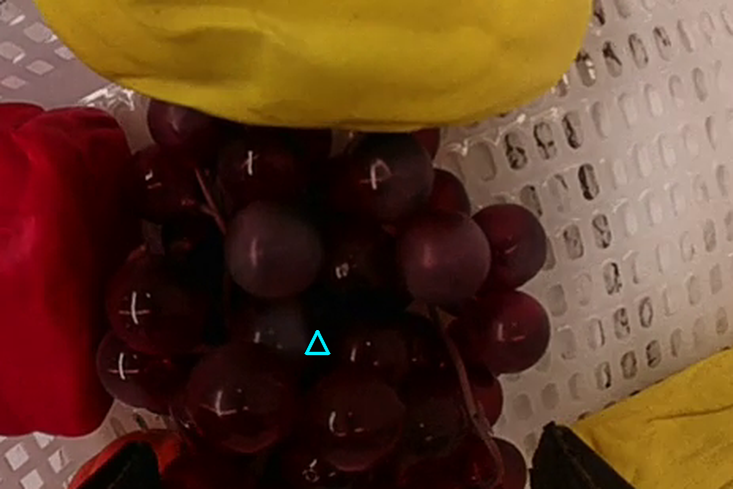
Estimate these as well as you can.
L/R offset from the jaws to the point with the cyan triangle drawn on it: left by 0.5 centimetres
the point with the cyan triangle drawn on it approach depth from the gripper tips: 2.3 centimetres
